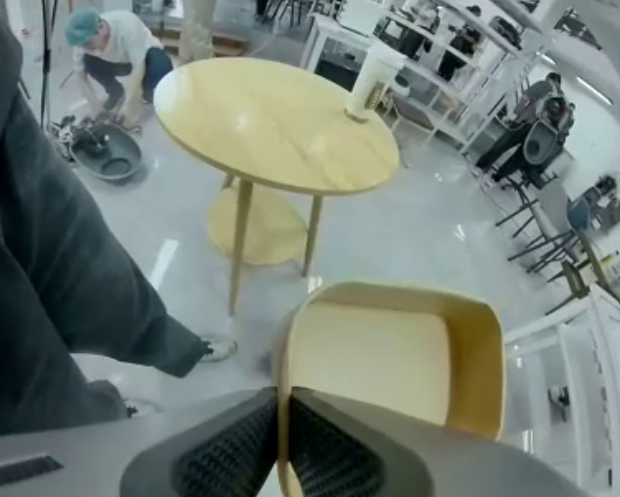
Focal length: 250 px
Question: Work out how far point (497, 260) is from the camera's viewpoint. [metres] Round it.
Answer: approximately 1.97 m

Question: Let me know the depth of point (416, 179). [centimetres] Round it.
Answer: approximately 214 cm

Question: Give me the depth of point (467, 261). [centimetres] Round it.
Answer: approximately 177 cm

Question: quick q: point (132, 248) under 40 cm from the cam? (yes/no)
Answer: no

